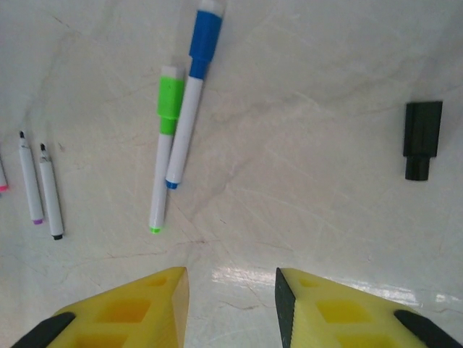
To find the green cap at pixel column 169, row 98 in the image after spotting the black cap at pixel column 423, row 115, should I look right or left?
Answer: left
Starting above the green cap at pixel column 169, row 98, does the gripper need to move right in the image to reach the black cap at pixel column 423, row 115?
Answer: yes
